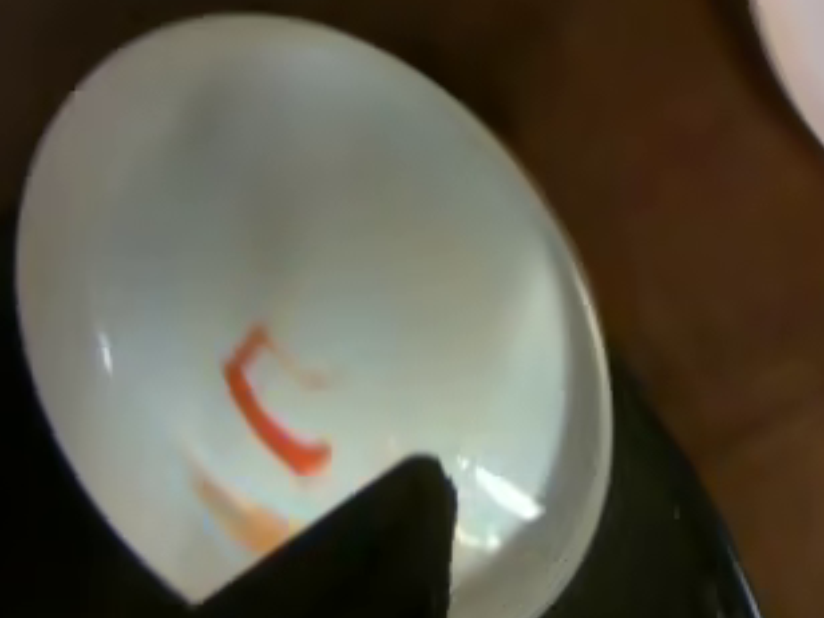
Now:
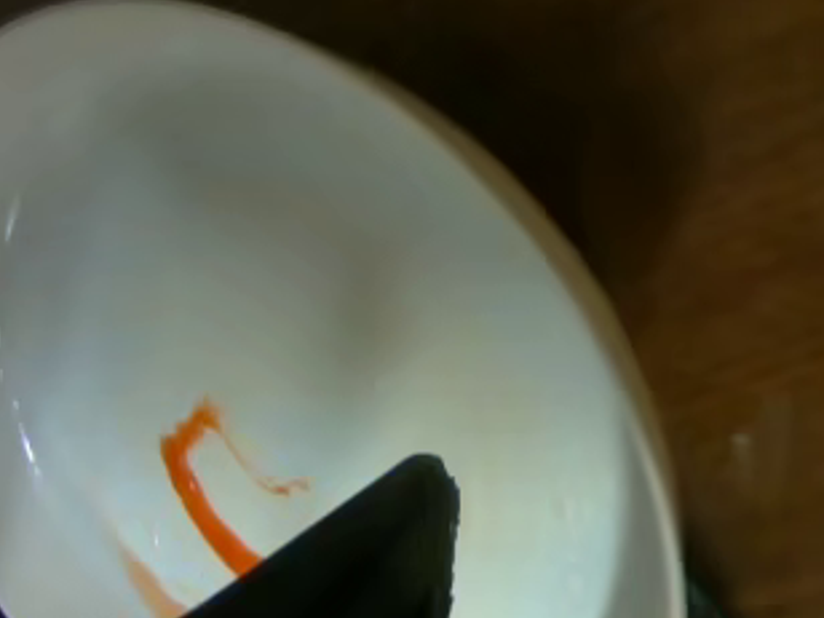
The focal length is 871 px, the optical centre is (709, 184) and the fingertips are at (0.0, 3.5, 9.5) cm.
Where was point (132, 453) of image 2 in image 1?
[200, 381]
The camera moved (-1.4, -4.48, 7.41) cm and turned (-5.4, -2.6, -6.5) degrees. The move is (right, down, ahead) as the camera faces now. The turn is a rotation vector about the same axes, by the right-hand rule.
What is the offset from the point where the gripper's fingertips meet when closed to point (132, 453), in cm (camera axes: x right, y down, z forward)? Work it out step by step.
Same point in image 1: (200, 381)
Lens distortion: small
Corrected for the turn = (200, 381) rotated by (5.4, 2.6, 6.5) degrees = (244, 239)
Shift in y = 239 - 453 = -214 px
Pixels from centre = 239 - 184 = 55 px
Depth = (focal length × move down - pixels from centre × move ahead) / shift = (871 × (-4.48) - 55 × 7.41) / (-214) = (-3902.08 - 407.55) / (-214) = -4309.63 / (-214) = 20.1 cm
Right of the camera ≈ -13.5 cm
Down from the camera ≈ 6.3 cm
From the fingertips = (right, down, depth) - fingertips = (-13.5, 6.3, 20.1) - (0.0, 3.5, 9.5) = (-13.5, 2.8, 10.6) cm
Would the fingertips close on that exact spot? no
